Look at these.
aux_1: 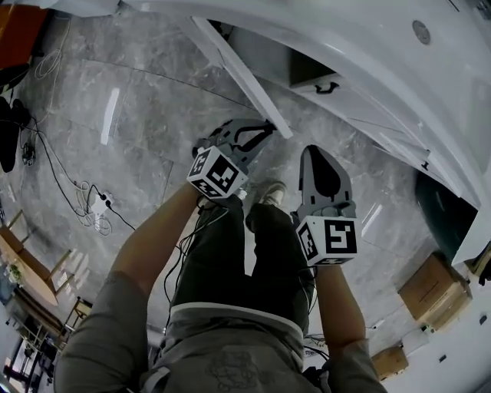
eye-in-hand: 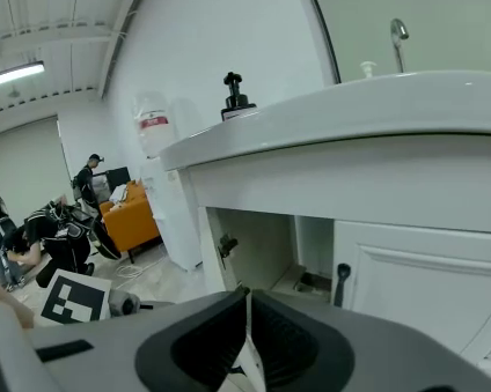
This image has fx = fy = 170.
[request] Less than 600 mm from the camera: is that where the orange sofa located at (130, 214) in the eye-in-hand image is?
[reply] no
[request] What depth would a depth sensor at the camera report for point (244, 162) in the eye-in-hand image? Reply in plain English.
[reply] Point (244, 162) in the eye-in-hand image sits 267 mm from the camera.
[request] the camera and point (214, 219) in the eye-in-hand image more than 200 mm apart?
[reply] yes
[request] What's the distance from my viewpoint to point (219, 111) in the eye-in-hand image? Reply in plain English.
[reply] Point (219, 111) in the eye-in-hand image has a depth from the camera of 939 mm.
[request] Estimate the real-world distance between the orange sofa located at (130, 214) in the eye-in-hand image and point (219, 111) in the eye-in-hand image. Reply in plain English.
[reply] The estimated distance from point (219, 111) in the eye-in-hand image to the orange sofa located at (130, 214) in the eye-in-hand image is 1283 mm.
